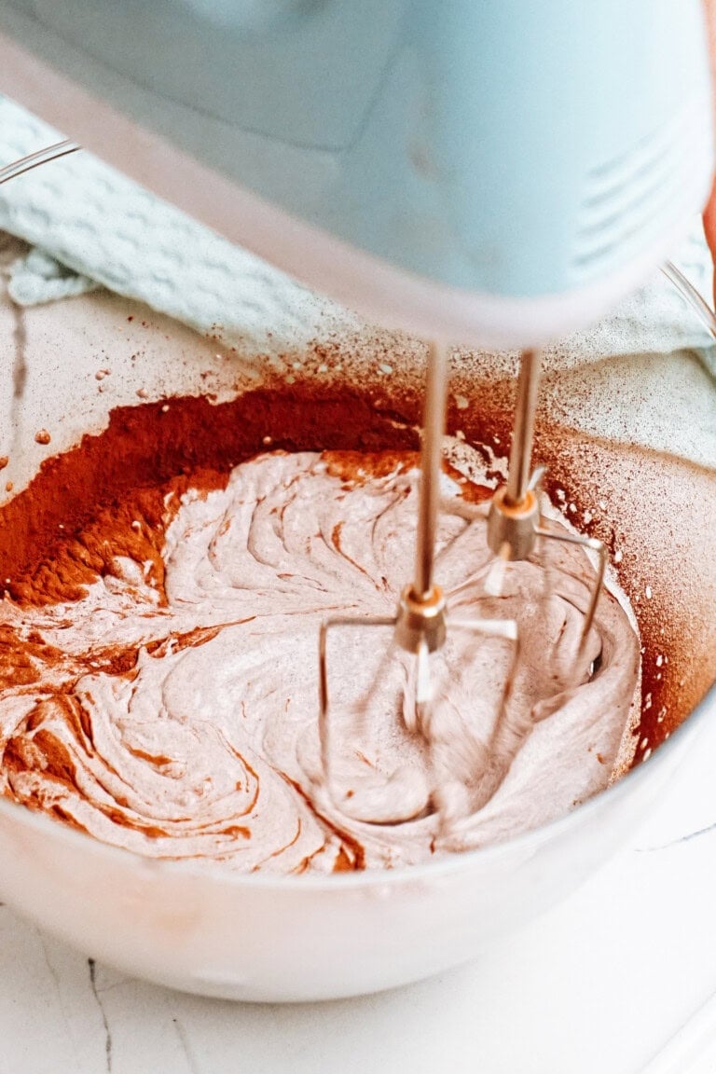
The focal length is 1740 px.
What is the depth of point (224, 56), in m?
0.388
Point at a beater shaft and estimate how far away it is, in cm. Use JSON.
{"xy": [431, 471], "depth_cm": 44.8}
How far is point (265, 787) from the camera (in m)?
0.607
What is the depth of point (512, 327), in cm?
37.8
